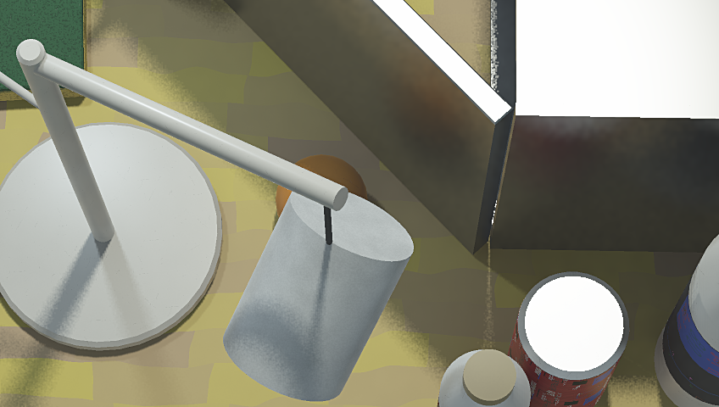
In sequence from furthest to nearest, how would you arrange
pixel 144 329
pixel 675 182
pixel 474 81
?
pixel 144 329 → pixel 675 182 → pixel 474 81

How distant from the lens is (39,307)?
1331mm

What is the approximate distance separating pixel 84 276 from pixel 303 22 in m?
0.221

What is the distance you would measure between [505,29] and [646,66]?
0.280 meters

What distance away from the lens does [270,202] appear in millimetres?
1367

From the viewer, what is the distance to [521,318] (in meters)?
1.218

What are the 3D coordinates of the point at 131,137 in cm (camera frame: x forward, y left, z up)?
(136.7, 15.1, 4.4)

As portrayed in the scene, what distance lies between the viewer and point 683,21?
113.5 cm

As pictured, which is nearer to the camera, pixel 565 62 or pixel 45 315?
pixel 565 62

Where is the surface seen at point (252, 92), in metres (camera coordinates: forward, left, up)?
(1.391, 0.072, 0.075)

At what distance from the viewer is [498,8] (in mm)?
1402

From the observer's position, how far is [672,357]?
49.87 inches

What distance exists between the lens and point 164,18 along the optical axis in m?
1.408

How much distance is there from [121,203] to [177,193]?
0.037 m

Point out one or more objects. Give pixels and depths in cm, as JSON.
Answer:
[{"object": "can", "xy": [570, 339], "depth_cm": 121.2}]

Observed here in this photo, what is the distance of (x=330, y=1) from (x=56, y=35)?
0.834ft

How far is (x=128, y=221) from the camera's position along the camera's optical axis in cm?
134.8

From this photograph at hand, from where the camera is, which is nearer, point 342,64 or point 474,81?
point 474,81
